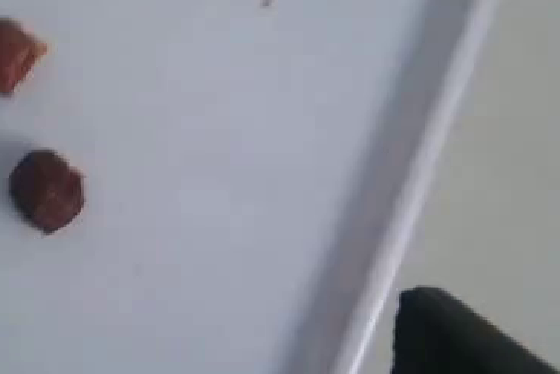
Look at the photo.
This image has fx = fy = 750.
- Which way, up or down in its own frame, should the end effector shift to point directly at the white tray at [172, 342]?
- down
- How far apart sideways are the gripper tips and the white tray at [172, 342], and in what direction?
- left 0.2 centimetres
